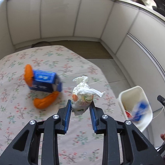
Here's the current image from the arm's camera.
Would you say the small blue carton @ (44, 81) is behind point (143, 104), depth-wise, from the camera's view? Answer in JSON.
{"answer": false}
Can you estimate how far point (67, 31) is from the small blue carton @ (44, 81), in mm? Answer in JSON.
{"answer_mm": 827}
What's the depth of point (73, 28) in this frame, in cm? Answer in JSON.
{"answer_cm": 75.7}
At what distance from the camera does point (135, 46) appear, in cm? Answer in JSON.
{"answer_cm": 53.3}
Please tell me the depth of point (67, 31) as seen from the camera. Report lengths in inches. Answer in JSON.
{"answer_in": 30.5}
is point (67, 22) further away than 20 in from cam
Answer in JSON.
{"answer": true}
